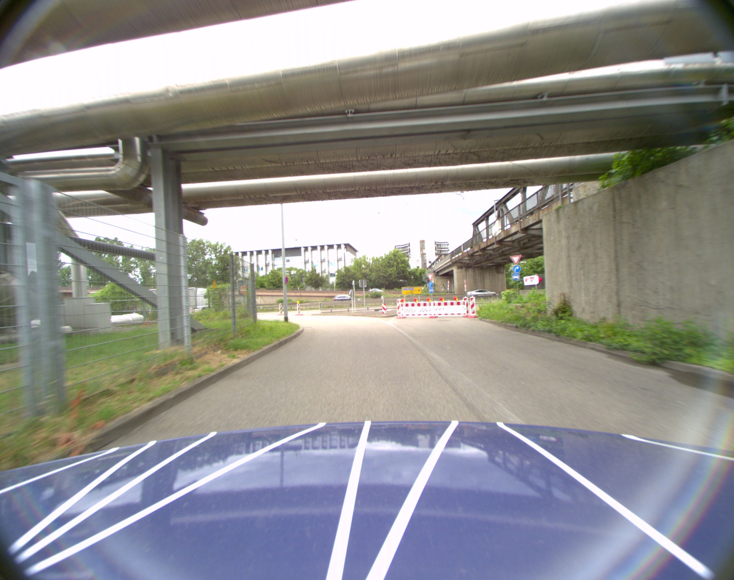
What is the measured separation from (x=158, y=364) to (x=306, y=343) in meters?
4.64

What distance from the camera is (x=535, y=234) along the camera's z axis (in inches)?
765

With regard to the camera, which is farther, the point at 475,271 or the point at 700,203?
the point at 475,271

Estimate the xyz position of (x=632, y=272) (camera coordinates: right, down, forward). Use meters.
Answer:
(6.67, -0.51, 6.52)

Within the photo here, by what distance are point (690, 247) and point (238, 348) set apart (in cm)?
1038

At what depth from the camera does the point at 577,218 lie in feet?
26.8

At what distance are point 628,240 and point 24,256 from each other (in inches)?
429

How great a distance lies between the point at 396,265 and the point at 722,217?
6583cm

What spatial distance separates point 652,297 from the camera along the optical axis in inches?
239

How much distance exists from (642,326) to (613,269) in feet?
5.27

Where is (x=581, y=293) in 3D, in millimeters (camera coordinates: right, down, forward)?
(6740, 30, 8166)

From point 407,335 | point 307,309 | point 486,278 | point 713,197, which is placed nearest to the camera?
point 713,197

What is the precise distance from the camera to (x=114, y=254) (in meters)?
3.66

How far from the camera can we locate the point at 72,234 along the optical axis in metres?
3.08

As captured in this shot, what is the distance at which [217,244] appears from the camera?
72302mm

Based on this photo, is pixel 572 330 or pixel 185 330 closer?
pixel 185 330

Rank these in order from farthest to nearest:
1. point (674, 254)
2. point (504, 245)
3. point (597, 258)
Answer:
point (504, 245) > point (597, 258) > point (674, 254)

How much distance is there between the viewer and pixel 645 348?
18.0 feet

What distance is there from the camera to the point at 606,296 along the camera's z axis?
23.9 feet

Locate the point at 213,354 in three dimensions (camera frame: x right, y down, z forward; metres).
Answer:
(-3.77, 1.51, 6.29)

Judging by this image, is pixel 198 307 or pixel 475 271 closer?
pixel 198 307

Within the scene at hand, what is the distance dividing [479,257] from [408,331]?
2682 centimetres

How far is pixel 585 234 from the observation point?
312 inches
